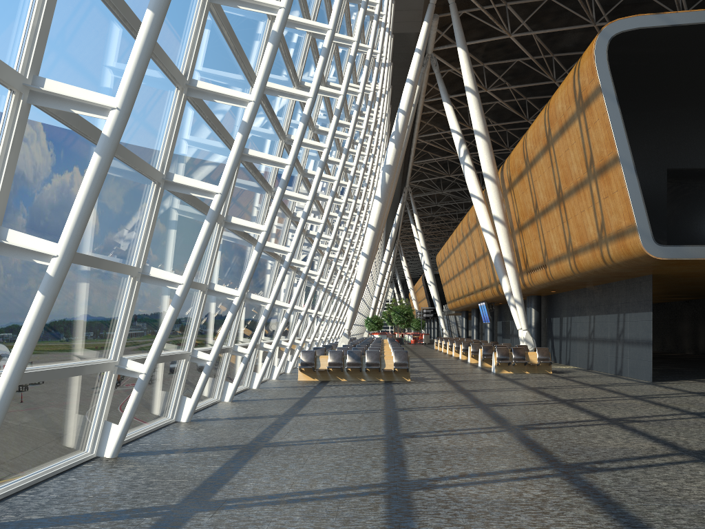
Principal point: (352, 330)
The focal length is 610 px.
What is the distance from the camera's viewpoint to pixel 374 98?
2733 centimetres

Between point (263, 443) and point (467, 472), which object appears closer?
point (467, 472)

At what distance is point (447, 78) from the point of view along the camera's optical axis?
37.6 m

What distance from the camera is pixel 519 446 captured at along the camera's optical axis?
7.76m

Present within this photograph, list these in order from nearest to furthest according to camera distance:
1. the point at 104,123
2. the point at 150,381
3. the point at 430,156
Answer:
the point at 104,123, the point at 150,381, the point at 430,156

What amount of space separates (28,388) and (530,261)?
2018 centimetres

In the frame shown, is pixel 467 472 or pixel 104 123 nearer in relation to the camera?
pixel 104 123

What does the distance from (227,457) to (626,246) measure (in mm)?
11202

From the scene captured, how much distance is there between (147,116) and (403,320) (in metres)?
51.3

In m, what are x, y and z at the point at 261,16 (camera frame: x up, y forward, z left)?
(4.77, 9.22, 1.39)

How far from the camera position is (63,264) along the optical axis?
4.33m

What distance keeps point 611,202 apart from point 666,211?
612 centimetres

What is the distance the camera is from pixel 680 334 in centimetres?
3703

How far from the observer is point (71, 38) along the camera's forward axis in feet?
15.9

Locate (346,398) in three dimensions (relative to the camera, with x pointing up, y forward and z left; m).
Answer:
(-1.47, 13.09, 0.13)

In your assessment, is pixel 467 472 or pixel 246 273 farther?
pixel 246 273

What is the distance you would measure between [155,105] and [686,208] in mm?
20353

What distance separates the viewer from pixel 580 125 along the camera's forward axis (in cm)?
1513

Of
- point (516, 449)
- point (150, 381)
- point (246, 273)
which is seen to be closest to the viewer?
point (516, 449)

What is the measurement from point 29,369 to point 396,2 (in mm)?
22622

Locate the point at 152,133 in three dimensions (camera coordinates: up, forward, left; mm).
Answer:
(2150, 6646, 2190)

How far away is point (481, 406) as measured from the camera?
11.7m

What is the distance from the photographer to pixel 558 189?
1794cm
